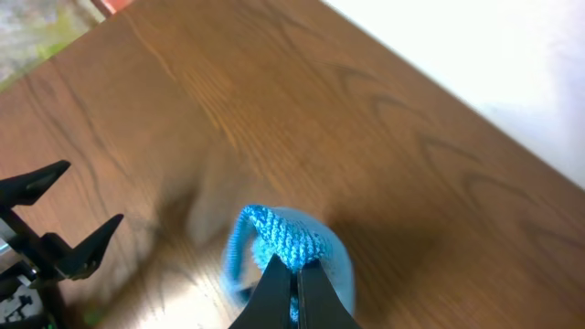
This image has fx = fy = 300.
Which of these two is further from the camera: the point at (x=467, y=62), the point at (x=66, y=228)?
point at (x=66, y=228)
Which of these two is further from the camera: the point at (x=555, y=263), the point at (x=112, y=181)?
point at (x=112, y=181)
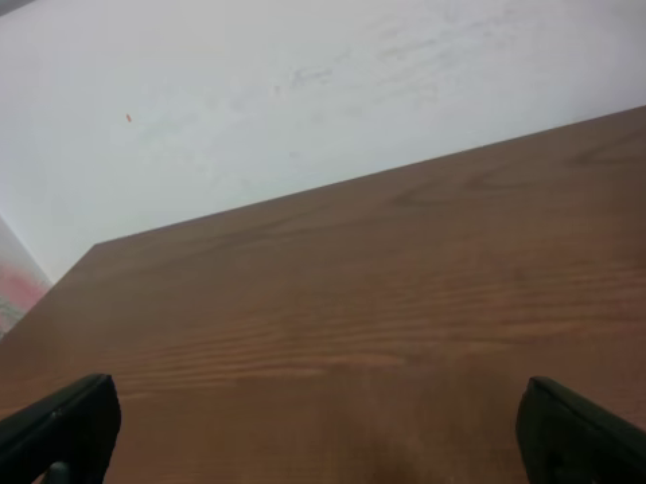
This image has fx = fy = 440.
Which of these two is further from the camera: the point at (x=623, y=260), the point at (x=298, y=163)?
point at (x=298, y=163)
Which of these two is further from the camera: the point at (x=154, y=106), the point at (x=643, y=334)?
point at (x=154, y=106)
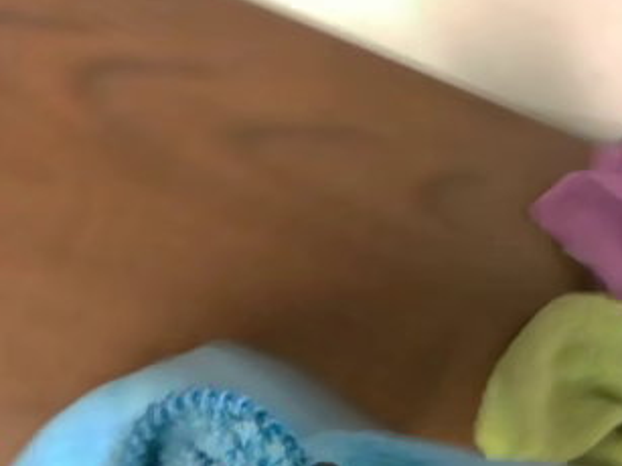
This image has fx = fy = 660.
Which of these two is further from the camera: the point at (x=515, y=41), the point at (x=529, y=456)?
point at (x=515, y=41)
